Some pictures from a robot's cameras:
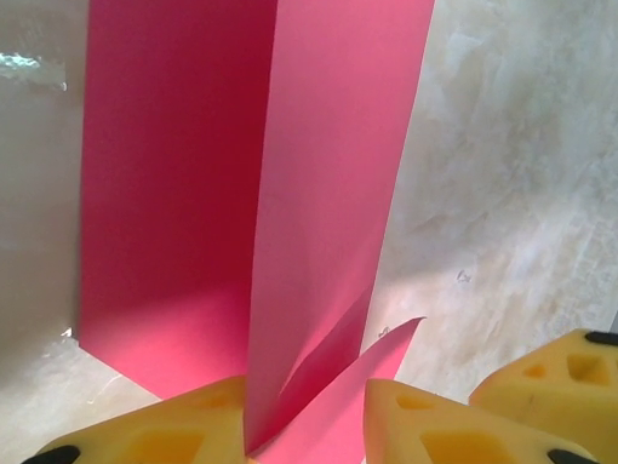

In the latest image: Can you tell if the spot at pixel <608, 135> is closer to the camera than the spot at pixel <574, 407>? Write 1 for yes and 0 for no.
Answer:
0
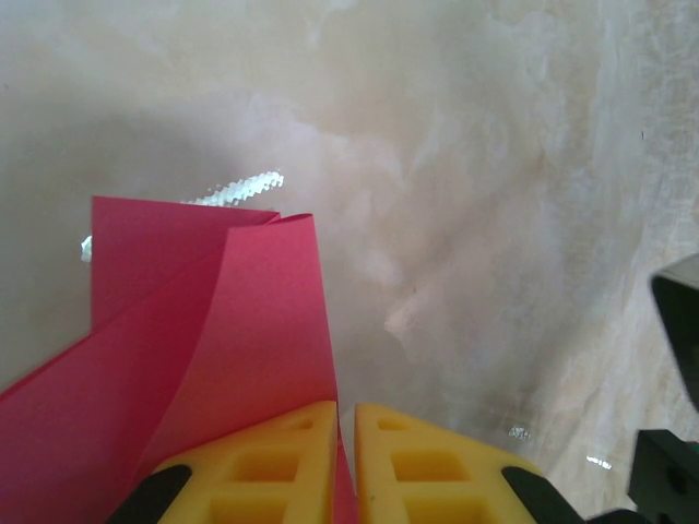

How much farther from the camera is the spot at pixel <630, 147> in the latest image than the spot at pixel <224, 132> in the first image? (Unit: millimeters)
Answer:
138 millimetres
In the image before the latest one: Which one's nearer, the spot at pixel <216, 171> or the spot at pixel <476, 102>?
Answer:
The spot at pixel <216, 171>
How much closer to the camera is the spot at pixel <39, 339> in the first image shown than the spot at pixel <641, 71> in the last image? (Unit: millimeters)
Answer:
124 millimetres
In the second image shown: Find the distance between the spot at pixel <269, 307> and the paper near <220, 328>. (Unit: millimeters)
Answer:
Approx. 10 millimetres
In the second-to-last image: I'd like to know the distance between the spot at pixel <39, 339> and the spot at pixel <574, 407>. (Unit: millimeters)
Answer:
Approx. 124 millimetres
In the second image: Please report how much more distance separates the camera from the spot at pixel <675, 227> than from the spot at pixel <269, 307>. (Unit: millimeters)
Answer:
Approx. 194 millimetres
